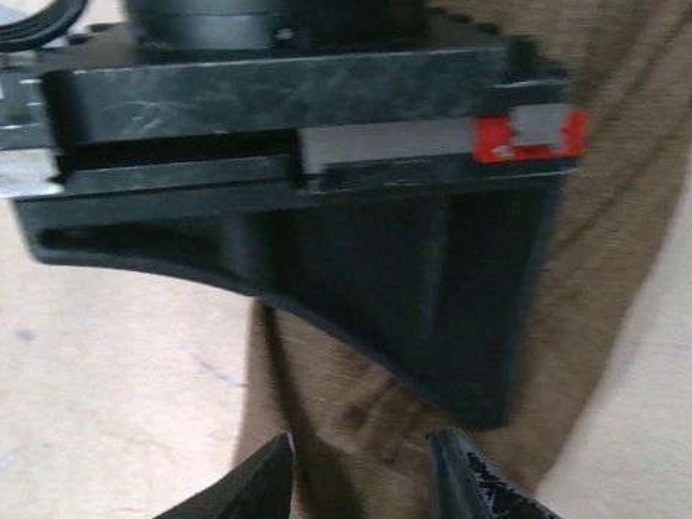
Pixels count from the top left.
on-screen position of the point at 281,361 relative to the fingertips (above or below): above
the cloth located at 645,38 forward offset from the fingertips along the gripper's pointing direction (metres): 0.09
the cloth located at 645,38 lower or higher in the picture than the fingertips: higher
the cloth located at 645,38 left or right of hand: right
